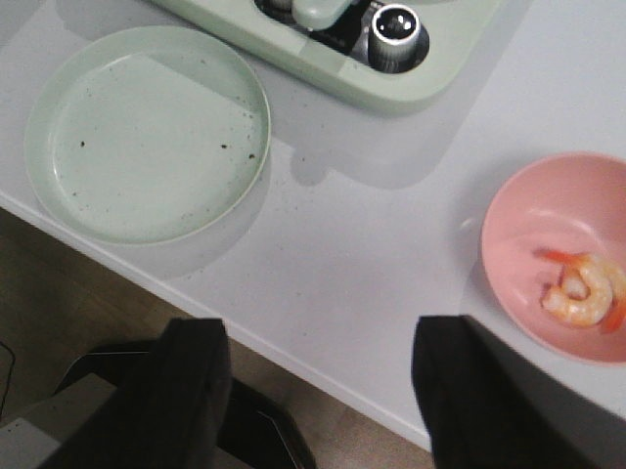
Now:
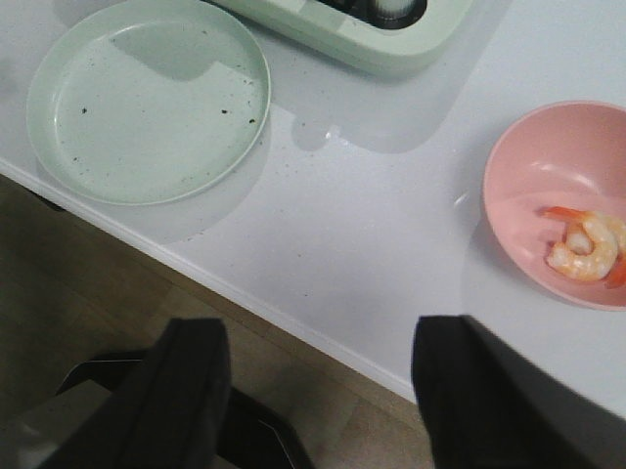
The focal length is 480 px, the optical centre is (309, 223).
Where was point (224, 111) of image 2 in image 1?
[223, 146]
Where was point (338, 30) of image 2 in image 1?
[339, 73]
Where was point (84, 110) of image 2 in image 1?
[82, 143]
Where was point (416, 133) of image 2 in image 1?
[415, 169]
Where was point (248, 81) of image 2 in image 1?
[248, 114]
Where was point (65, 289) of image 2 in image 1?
[65, 280]
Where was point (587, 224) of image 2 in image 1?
[583, 269]
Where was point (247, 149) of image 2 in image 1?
[247, 189]
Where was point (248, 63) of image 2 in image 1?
[248, 95]
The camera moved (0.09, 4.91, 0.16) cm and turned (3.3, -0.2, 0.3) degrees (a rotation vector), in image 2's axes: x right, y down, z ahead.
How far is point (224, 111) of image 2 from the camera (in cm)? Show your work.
In image 1: (223, 146)
Lens distortion: small
With the camera's turn undone = (223, 146) rotated by (-3.3, 0.2, -0.3) degrees = (225, 175)
Shift in y = 175 − 111 = 64 px
Pixels from centre = 175 − 223 = -48 px
Depth = (focal length × move down − pixels from centre × move ahead) / shift = (480 × 4.91 − (-48) × 0.16) / 64 = (2356.8 − (-7.68)) / 64 = 2364.48 / 64 = 36.9 cm
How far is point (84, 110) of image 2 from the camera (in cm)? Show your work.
In image 1: (82, 143)
Lens distortion: small
With the camera's turn undone = (82, 143) rotated by (-3.3, 0.2, -0.3) degrees = (85, 172)
Shift in y = 172 − 110 = 62 px
Pixels from centre = 172 − 223 = -51 px
Depth = (focal length × move down − pixels from centre × move ahead) / shift = (480 × 4.91 − (-51) × 0.16) / 62 = (2356.8 − (-8.16)) / 62 = 2364.96 / 62 = 38.1 cm
